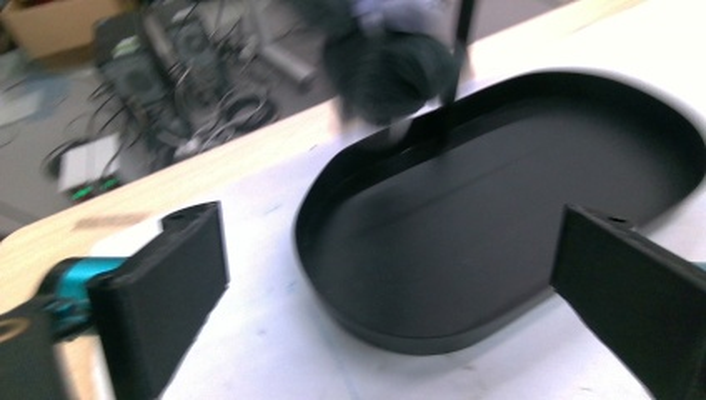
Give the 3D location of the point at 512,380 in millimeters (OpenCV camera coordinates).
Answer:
(84, 95, 189)

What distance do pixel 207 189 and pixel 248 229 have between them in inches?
3.40

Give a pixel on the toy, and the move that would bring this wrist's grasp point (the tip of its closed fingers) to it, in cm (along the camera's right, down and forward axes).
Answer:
(392,69), offset (1.3, -8.3, 9.4)

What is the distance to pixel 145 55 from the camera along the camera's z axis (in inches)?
46.25

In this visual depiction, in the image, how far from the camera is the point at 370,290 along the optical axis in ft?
0.75

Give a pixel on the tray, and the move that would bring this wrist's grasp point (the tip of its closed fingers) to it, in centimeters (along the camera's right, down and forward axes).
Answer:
(502, 225), offset (9.4, 1.0, 13.7)

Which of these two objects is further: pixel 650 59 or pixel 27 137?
pixel 27 137

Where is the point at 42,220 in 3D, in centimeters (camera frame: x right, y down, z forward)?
(-28.4, 1.9, 32.7)

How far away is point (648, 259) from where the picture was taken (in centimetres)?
6.7

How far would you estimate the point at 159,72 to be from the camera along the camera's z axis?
1325 mm

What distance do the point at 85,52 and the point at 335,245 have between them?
2.25 m

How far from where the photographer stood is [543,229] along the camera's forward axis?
24.5cm

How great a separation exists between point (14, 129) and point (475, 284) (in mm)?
2423

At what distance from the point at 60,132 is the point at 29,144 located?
14.0cm

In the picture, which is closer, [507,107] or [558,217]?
[558,217]

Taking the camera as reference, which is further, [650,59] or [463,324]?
[650,59]

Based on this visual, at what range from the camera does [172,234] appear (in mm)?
75

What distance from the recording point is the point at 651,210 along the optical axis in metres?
0.24

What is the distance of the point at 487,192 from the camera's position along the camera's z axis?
0.889ft
